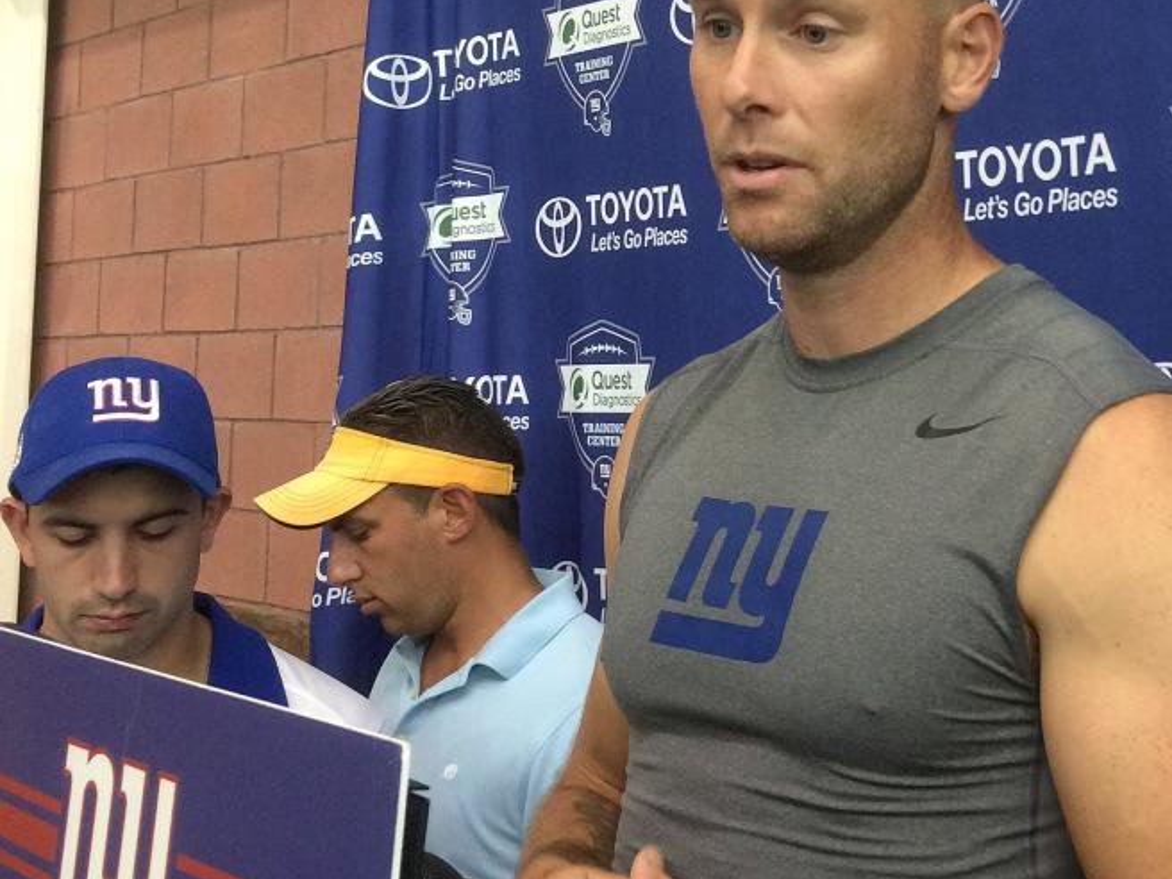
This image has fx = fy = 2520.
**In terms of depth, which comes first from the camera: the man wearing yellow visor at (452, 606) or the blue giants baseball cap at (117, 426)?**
blue giants baseball cap

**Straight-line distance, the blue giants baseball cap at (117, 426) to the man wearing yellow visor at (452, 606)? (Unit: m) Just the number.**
0.50

